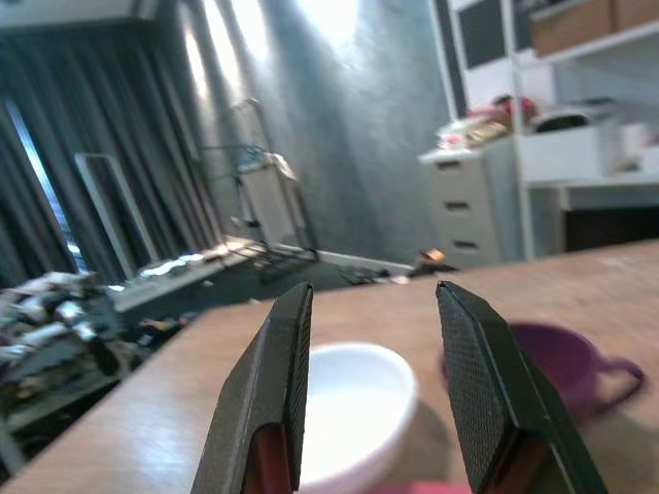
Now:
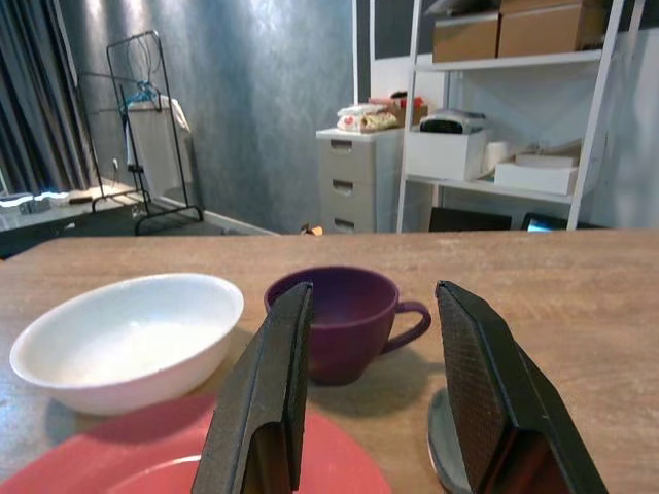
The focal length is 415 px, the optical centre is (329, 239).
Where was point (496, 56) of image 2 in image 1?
[614, 30]
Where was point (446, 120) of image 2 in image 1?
[565, 116]
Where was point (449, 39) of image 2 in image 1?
[551, 29]
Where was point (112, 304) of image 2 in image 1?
hidden
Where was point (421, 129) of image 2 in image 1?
[536, 130]
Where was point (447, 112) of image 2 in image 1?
[563, 106]
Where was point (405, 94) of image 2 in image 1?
[508, 98]
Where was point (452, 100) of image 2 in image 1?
[566, 91]
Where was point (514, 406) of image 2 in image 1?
on the gripper
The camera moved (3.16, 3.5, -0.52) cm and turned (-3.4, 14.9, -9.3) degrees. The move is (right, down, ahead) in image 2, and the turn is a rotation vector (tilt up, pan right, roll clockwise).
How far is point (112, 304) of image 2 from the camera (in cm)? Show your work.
In image 1: hidden, so can't triangulate
Estimated depth ≈ 35.5 cm
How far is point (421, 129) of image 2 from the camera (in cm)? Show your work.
In image 1: (536, 130)
Lens distortion: small
With the camera's turn undone = (536, 130) rotated by (3.4, -14.9, 9.3) degrees = (432, 139)
Parallax in x = 432 − 421 = 11 px
Pixels from centre = 432 − 329 = 103 px
Depth = (focal length × move right − pixels from centre × move ahead) ÷ parallax = (415 × 3.16 − 103 × (-0.52)) ÷ 11 = (1311.4 − (-53.56)) ÷ 11 = 1364.96 ÷ 11 = 124.1 cm
